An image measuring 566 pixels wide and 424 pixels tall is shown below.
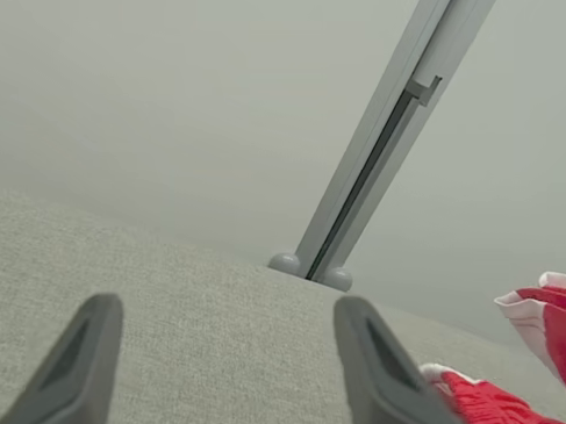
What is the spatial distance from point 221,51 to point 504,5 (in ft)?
0.996

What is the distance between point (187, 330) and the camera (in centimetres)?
30.3

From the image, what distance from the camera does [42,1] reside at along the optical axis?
58.7cm

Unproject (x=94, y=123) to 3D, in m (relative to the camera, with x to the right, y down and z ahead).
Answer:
(-0.212, -0.099, 0.642)

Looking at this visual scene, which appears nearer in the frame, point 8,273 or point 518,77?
point 8,273

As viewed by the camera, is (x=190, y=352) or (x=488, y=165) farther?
(x=488, y=165)

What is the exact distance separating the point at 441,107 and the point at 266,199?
226mm

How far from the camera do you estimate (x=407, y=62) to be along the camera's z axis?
2.124ft

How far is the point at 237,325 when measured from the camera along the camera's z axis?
0.327 metres

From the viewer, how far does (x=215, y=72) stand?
24.91 inches

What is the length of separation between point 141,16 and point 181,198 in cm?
20.5

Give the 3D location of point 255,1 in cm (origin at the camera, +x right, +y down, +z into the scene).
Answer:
(-2.9, -21.5, 60.8)

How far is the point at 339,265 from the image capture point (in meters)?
0.754

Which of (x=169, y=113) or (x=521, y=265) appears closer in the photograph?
(x=169, y=113)

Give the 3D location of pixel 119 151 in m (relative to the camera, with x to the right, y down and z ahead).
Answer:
(-0.189, -0.069, 0.656)

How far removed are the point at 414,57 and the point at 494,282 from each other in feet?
1.072

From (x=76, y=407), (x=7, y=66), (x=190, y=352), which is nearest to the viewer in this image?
(x=76, y=407)

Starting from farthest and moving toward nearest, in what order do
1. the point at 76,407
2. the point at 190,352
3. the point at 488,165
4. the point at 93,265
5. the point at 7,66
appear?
the point at 488,165 → the point at 7,66 → the point at 93,265 → the point at 190,352 → the point at 76,407

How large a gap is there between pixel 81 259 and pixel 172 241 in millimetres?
79

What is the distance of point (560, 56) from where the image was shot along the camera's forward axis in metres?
0.660

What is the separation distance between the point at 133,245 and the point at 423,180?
0.443 metres

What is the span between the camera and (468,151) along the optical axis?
0.700 metres

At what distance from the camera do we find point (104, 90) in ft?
2.061
